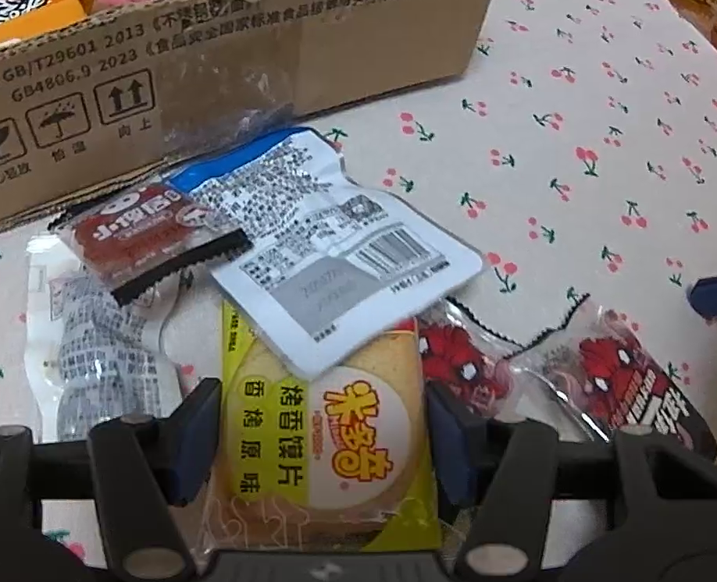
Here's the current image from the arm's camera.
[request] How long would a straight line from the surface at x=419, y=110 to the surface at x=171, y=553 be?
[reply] About 23.3 centimeters
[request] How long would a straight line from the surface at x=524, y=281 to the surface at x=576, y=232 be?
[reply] About 4.0 centimeters
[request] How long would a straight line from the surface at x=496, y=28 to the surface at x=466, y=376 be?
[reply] About 22.0 centimeters
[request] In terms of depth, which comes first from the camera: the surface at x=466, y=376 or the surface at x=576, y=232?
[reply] The surface at x=466, y=376
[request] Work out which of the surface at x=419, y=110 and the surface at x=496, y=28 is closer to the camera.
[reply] The surface at x=419, y=110
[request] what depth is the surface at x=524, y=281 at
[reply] About 22.3 centimeters
